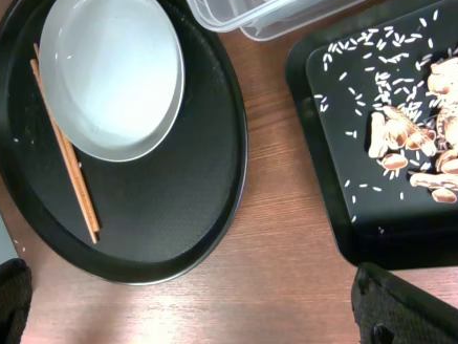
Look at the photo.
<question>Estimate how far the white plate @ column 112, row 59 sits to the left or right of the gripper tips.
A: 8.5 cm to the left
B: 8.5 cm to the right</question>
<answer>A</answer>
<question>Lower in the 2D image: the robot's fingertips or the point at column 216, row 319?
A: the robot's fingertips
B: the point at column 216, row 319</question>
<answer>B</answer>
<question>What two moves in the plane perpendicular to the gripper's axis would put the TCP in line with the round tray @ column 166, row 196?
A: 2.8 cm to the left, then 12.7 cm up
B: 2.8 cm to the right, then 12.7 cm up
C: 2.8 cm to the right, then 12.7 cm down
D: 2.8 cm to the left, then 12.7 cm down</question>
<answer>D</answer>
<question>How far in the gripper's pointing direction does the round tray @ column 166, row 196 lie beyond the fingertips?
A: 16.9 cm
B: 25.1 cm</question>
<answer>B</answer>
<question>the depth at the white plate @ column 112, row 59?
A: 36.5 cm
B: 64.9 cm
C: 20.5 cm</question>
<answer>A</answer>
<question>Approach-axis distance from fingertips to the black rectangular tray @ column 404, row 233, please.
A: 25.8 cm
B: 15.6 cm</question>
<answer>B</answer>
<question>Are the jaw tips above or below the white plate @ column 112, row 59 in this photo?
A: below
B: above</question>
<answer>A</answer>
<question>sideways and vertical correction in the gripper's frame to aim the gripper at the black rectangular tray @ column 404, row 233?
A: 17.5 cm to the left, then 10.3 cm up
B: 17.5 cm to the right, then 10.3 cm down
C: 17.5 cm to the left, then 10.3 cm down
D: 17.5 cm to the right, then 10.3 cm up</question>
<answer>B</answer>
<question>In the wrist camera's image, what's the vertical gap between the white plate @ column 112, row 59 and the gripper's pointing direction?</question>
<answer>1.3 cm up</answer>
